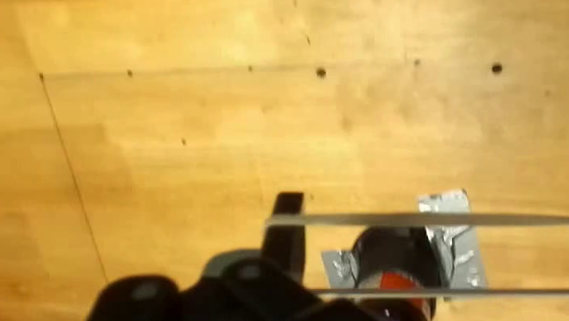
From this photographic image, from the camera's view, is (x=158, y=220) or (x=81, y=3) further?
(x=158, y=220)

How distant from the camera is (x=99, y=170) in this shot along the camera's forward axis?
0.673m

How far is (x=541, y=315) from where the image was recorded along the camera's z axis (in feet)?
1.915

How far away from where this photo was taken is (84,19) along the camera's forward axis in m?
0.599

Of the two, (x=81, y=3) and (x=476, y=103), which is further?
(x=81, y=3)

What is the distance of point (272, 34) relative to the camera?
0.543 m

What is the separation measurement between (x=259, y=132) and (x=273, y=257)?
18.40 inches

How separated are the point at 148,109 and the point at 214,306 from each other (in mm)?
526

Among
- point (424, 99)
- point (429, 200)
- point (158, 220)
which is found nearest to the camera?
point (424, 99)

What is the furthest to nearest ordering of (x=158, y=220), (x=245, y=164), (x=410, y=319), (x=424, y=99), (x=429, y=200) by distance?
(x=158, y=220) > (x=245, y=164) > (x=429, y=200) > (x=424, y=99) > (x=410, y=319)

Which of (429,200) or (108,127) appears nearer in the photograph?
(429,200)

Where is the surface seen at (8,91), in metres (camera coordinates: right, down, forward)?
(-0.294, -0.075, 0.665)

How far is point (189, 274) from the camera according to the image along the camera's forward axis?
0.699 metres

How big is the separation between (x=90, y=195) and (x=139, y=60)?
18.3 cm

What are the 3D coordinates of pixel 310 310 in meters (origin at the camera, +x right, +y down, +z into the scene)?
(0.004, 0.025, 0.098)

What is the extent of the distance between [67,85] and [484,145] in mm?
430

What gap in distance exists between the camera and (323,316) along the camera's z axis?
9.5cm

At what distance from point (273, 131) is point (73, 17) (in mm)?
228

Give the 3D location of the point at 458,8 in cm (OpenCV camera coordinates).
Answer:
(14.9, -13.0, 48.1)

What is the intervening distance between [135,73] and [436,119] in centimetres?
30.3

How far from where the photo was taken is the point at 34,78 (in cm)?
64.8

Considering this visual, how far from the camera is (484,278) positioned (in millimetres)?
586

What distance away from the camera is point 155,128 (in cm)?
62.6
